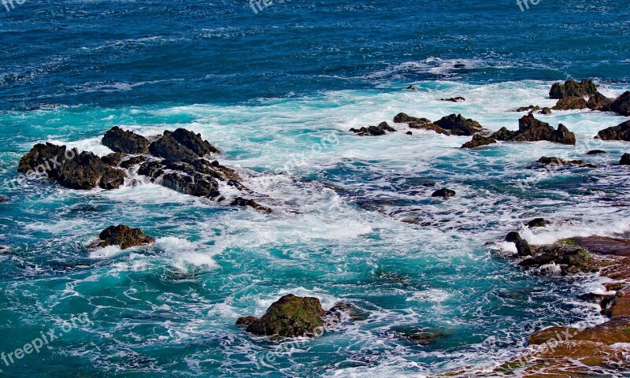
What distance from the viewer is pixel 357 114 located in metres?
48.0

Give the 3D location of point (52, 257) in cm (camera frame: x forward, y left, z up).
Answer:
(2931, 977, -254)

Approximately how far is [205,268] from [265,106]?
24.5 meters

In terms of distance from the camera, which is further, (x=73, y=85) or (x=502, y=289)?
(x=73, y=85)

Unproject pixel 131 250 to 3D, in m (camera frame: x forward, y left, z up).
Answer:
(29.59, 6.91, -2.32)

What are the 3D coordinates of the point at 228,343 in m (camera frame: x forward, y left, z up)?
(22.98, 2.52, -4.52)

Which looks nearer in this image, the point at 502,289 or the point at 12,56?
the point at 502,289

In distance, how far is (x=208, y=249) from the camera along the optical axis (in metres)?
29.7

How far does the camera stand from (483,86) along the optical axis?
54.5 meters

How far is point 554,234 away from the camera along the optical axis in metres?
29.3

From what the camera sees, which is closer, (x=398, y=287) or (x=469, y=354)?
(x=469, y=354)

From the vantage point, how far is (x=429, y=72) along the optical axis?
2334 inches

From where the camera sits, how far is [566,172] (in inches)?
1436

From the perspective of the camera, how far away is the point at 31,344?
2348cm

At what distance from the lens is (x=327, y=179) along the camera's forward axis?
37406 millimetres

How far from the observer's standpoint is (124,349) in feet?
75.3

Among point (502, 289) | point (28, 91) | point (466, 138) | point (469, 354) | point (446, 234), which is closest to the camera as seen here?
point (469, 354)

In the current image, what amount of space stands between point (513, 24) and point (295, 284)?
53693 mm

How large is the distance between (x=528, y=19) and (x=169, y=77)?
35910 mm

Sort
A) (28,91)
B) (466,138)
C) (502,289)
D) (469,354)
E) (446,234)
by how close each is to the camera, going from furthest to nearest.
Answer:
1. (28,91)
2. (466,138)
3. (446,234)
4. (502,289)
5. (469,354)

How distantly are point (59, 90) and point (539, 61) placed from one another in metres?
35.7

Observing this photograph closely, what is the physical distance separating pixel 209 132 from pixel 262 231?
1581cm

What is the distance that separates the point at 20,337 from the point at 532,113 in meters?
33.4
